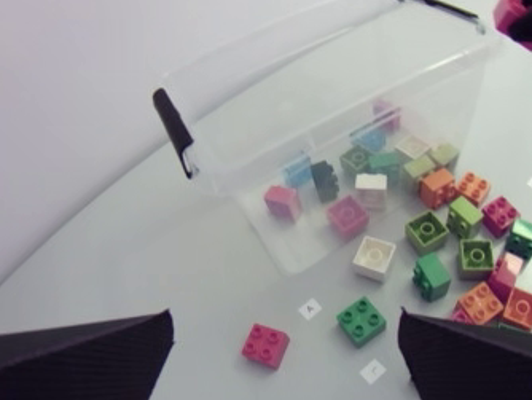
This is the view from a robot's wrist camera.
### Does the single red brick @ (265, 346) measure less than 50 mm from side to side? Write 1 for yes and 0 for no.
1

### Out of the single red brick @ (265, 346) and the container @ (269, 86), which one is the farther away?
container

